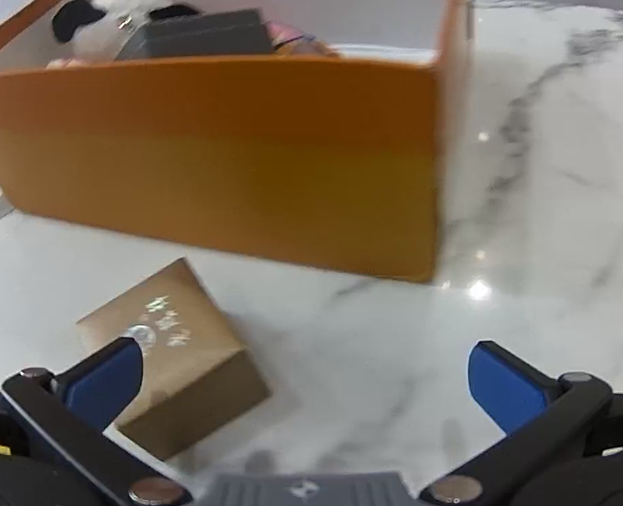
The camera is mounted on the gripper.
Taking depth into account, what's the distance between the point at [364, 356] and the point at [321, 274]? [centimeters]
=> 5.1 cm
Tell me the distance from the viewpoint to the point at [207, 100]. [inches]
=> 7.4 in
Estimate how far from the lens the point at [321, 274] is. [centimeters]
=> 25.3 cm
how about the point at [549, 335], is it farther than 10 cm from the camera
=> yes
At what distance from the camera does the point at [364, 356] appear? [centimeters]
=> 22.1 cm
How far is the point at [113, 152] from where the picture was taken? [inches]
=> 9.1 in
